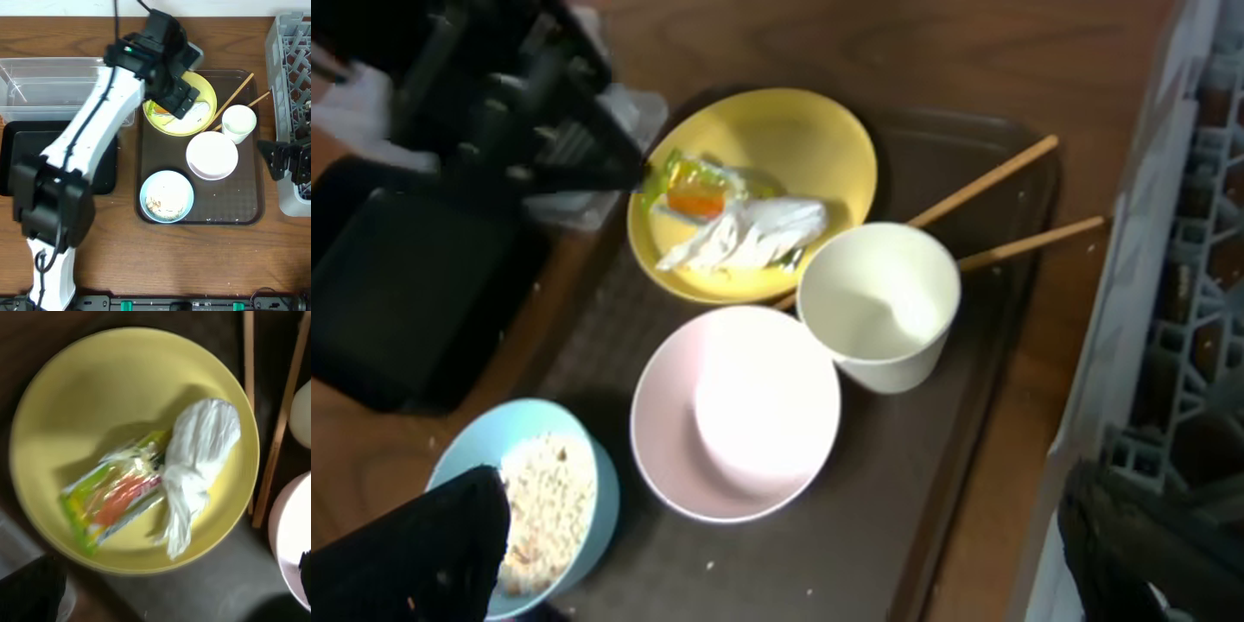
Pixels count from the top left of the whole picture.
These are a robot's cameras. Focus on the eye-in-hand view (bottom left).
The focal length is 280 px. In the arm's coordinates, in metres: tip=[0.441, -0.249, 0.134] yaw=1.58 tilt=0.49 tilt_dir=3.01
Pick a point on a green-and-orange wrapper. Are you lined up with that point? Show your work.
Green-and-orange wrapper: pixel (113, 494)
Where the gripper would land: (167, 516)
Error right in the image ≈ -0.040 m
Error up in the image ≈ 0.016 m
Image right, in the arm's axes = (cos(yaw), sin(yaw)) = (cos(1.58), sin(1.58)) = (-0.009, 1.000)
Image up, in the arm's axes = (-sin(yaw), cos(yaw)) = (-1.000, -0.009)
Move = error right × image right + error up × image up = -0.040 × (-0.009, 1.000) + 0.016 × (-1.000, -0.009) = (-0.016, -0.040) m
Target = tip + move = (0.441, -0.249) + (-0.016, -0.040) = (0.425, -0.289) m
Length of the move = √((-0.016)² + (-0.040)²) = 0.043 m
Lined up (within 0.02 m)? 0.043 ≥ 0.02, so no
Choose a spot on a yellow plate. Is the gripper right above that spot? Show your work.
Yellow plate: pixel (96, 401)
Where the gripper would land: (167, 516)
Error right in the image ≈ -0.057 m
Error up in the image ≈ 0.090 m
Image right, in the arm's axes = (cos(yaw), sin(yaw)) = (cos(1.58), sin(1.58)) = (-0.009, 1.000)
Image up, in the arm's axes = (-sin(yaw), cos(yaw)) = (-1.000, -0.009)
Move = error right × image right + error up × image up = -0.057 × (-0.009, 1.000) + 0.090 × (-1.000, -0.009) = (-0.089, -0.058) m
Target = tip + move = (0.441, -0.249) + (-0.089, -0.058) = (0.352, -0.307) m
Length of the move = √((-0.089)² + (-0.058)²) = 0.106 m
Lined up (within 0.02 m)? 0.106 ≥ 0.02, so no
